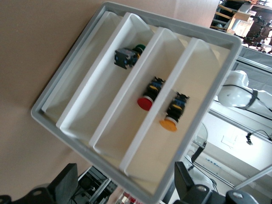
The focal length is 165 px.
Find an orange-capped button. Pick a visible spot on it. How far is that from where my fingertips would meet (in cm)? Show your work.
Where the fingertips would meet: at (127, 166), depth ≈ 16.4 cm
Orange-capped button: at (172, 115), depth ≈ 34.9 cm
Ahead = object depth - fingertip depth = 34.9 - 16.4 = 18.5 cm
Right of the fingertips ≈ 8.4 cm
Down from the fingertips ≈ -3.8 cm
Straight-line distance = √(ahead² + right² + down²) = √(18.5² + 8.4² + (-3.8)²) = 20.7 cm
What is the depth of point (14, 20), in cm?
24.2
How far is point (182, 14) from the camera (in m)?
0.755
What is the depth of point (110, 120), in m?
0.289
